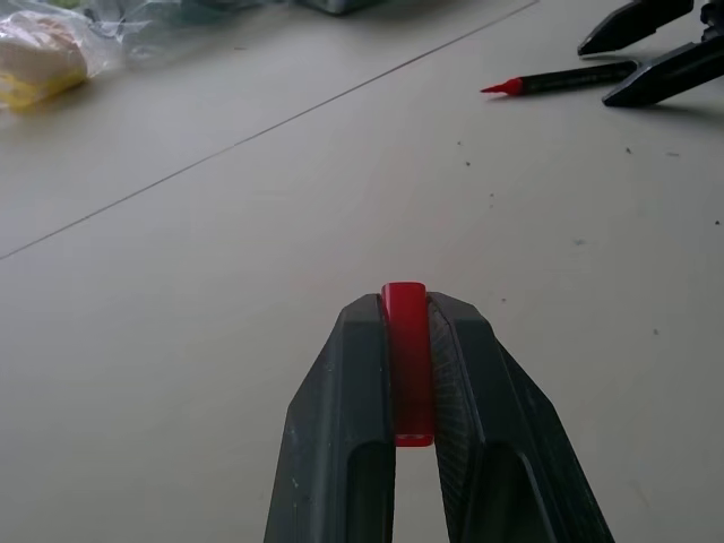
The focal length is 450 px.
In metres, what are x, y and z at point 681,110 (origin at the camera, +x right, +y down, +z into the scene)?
(0.193, -0.099, 0.265)

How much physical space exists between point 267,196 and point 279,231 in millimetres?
29

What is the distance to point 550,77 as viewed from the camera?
0.944ft

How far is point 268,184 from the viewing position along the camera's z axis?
24.8 centimetres

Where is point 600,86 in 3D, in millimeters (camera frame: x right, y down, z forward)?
(156, -123, 289)

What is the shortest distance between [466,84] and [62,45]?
1.043ft

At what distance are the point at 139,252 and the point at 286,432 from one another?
0.188m

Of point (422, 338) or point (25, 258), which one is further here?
point (25, 258)

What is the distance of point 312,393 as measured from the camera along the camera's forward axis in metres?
0.069

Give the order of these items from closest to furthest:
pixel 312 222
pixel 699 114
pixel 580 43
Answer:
1. pixel 312 222
2. pixel 699 114
3. pixel 580 43

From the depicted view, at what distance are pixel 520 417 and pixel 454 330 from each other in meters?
0.018

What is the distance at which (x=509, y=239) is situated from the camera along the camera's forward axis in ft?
0.695

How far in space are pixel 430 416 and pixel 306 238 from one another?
0.151 metres

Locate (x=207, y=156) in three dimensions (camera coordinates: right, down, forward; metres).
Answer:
(-0.094, -0.071, 0.271)

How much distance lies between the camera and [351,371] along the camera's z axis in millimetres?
68

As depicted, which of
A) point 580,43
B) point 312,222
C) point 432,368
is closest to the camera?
point 432,368

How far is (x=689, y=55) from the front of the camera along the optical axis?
0.803 feet

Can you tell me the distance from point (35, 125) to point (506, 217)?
33.5 cm

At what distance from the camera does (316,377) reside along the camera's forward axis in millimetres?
71

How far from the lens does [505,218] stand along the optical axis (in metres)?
0.220

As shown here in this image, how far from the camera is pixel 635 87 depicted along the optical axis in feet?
0.862

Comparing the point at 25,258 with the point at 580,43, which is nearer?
the point at 25,258

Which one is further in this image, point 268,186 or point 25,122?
point 25,122
